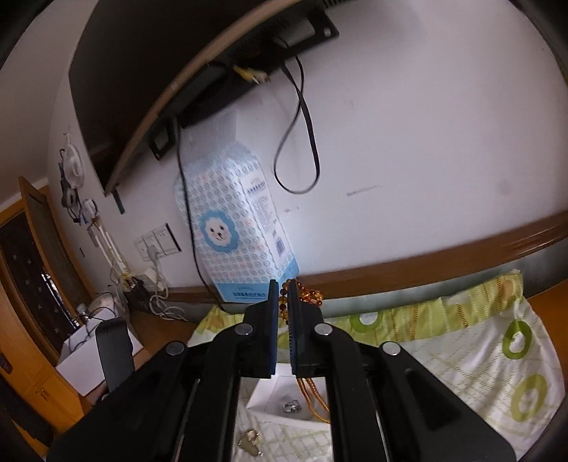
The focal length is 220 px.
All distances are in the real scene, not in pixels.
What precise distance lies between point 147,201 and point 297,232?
439mm

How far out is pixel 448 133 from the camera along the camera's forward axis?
0.223 meters

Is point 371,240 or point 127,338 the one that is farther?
point 371,240

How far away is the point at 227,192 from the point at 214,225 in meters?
0.067

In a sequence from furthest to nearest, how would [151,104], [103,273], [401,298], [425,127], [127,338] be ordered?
[103,273], [401,298], [151,104], [425,127], [127,338]

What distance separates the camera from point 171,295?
0.632m

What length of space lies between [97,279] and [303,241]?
151.6cm

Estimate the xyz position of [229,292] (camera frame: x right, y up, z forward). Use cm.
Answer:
(-10.5, -11.7, 41.5)

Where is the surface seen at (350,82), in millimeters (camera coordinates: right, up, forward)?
(97, 215, 247)

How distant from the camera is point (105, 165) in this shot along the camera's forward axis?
0.415 m

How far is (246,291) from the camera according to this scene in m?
0.394

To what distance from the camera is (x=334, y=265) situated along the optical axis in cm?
38.8

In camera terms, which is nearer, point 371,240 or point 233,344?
point 233,344

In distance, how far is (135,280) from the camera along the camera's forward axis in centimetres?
67.7

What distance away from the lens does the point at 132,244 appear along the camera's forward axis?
667 millimetres

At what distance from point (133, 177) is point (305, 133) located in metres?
0.511

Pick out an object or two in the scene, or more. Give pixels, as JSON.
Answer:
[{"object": "amber bead necklace", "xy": [306, 296]}]

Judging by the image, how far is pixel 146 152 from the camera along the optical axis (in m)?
0.449
